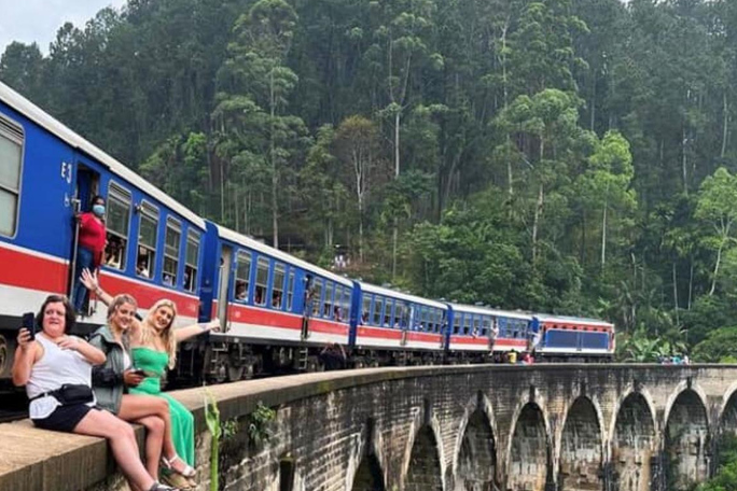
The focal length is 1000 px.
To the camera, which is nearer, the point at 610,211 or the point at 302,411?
the point at 302,411

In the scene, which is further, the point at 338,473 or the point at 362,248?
the point at 362,248

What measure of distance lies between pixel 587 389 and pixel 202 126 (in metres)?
48.7

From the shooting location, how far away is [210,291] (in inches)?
544

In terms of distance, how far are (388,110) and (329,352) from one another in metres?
46.4

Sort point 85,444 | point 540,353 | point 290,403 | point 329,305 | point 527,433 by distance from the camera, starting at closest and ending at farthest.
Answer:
point 85,444
point 290,403
point 329,305
point 527,433
point 540,353

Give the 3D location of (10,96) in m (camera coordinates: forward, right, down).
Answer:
(7.00, -2.52, -1.05)

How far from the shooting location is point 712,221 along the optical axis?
63243mm

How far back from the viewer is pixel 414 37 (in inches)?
2758

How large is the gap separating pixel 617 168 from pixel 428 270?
19810mm

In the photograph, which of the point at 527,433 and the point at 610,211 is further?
the point at 610,211

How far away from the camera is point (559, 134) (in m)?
62.8

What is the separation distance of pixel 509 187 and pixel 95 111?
35.6 metres

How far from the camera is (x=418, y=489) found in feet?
67.3

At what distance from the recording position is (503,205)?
60.5 meters

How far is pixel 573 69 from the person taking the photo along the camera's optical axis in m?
77.1

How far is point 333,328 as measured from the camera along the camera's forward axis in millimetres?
21211

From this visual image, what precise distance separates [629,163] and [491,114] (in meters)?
11.8

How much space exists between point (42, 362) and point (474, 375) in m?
18.7

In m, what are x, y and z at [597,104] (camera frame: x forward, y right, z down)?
(80.02, 18.32, -11.25)

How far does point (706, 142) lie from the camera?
257 ft

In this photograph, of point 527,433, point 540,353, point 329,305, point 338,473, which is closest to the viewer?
point 338,473

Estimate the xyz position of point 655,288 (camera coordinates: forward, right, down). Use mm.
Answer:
(63494, 18193, 2695)
